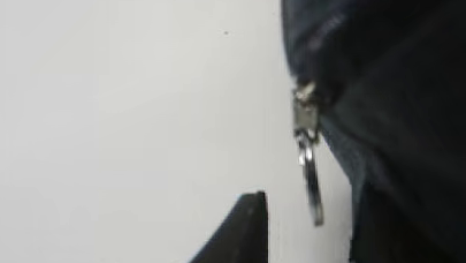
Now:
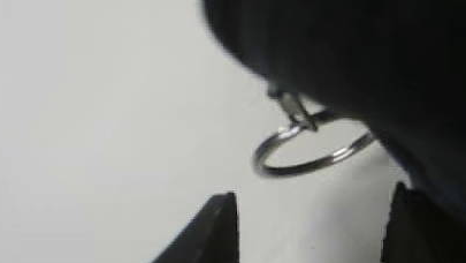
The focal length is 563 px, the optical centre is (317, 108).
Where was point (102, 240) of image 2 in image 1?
[23, 214]
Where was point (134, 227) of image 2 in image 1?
[59, 207]
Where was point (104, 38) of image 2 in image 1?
[65, 8]
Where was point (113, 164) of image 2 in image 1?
[50, 138]
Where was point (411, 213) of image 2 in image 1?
on the gripper
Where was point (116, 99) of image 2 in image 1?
[66, 73]
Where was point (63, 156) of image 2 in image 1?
out of view
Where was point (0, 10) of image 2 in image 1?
out of view
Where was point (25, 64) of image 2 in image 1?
out of view
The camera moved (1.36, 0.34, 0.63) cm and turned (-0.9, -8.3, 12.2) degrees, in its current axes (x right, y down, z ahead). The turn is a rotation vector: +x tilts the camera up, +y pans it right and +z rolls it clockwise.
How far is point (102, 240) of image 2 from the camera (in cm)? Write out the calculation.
In image 1: (23, 214)
Lens distortion: small
Corrected for the turn = (23, 214) rotated by (0.9, 8.3, -12.2) degrees = (146, 247)
Parallax in x = 146 - 102 = 44 px
Pixels from centre = 146 - 317 = -171 px
Depth = (focal length · move right - pixels from centre · move ahead) / parallax = (563 · 1.36 - (-171) · 0.63) / 44 = (765.68 - (-107.73)) / 44 = 873.41 / 44 = 19.9 cm
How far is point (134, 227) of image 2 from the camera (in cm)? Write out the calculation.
In image 1: (59, 207)
Lens distortion: small
Corrected for the turn = (59, 207) rotated by (0.9, 8.3, -12.2) degrees = (176, 234)
Parallax in x = 176 - 134 = 42 px
Pixels from centre = 176 - 317 = -141 px
Depth = (focal length · move right - pixels from centre · move ahead) / parallax = (563 · 1.36 - (-141) · 0.63) / 42 = (765.68 - (-88.83)) / 42 = 854.51 / 42 = 20.3 cm
